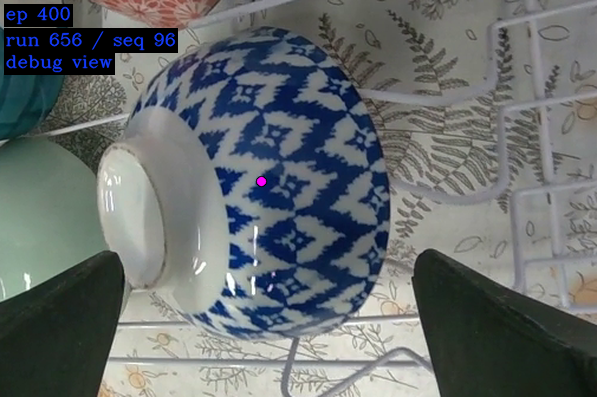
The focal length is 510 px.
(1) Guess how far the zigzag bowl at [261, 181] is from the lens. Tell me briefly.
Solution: Its depth is about 5.5in.
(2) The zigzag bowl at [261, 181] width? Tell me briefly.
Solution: I'd estimate 3.8in.
